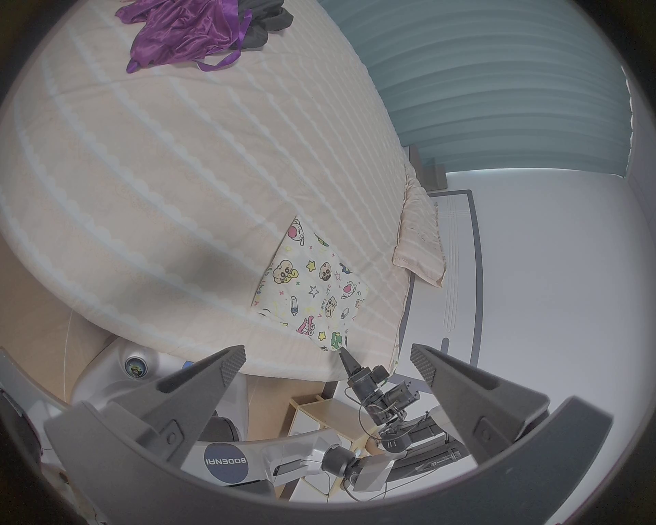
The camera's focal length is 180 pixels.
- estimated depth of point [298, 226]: 0.352 metres
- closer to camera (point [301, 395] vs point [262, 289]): point [262, 289]
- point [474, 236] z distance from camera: 0.981 metres
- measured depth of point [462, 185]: 1.221 metres
